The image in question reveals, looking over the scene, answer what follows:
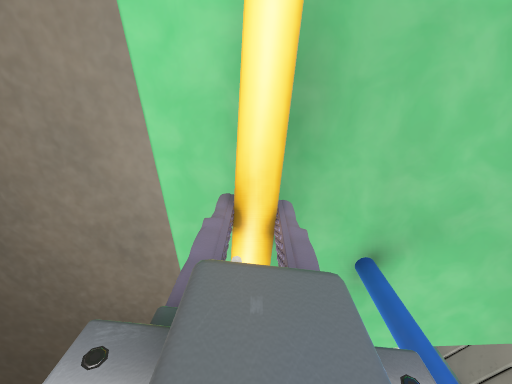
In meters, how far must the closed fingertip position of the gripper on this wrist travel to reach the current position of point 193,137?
0.10

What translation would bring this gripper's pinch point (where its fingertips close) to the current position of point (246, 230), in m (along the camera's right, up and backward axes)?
(-0.005, -0.012, 0.024)

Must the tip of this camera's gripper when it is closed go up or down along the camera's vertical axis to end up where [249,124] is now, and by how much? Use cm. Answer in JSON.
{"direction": "up", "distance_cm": 4.6}

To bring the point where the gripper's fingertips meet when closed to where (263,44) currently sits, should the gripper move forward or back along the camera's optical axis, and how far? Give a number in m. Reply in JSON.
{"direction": "back", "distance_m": 0.061}

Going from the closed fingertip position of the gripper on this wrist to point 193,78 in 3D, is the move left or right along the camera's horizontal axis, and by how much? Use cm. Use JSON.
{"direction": "left", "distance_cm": 5.2}

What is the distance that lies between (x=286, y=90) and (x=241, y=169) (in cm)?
4.7

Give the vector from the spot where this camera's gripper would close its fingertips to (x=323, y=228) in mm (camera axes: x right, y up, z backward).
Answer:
(71, -27, -82)

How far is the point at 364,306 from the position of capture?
290 millimetres

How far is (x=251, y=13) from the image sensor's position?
106mm

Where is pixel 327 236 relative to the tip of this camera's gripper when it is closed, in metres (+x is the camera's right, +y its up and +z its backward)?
(0.077, -0.036, -0.086)

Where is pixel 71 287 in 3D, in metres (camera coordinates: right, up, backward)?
(-0.944, -0.489, -1.223)

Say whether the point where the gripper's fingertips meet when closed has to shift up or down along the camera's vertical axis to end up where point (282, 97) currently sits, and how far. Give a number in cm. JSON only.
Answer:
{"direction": "up", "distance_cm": 5.8}

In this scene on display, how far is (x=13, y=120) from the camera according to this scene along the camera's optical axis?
919 millimetres

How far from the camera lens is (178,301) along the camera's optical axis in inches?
3.01

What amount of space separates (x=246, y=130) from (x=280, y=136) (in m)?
0.02

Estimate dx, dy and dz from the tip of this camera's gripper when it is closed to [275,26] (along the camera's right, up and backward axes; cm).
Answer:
(0.9, 8.4, 6.3)

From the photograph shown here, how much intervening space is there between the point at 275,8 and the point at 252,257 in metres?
0.13

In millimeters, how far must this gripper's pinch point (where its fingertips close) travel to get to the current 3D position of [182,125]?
106

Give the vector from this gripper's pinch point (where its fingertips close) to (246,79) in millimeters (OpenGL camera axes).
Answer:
(-4, 66, 51)

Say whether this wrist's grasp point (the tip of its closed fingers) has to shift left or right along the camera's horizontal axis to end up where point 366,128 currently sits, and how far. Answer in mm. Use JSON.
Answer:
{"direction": "right", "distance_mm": 99}
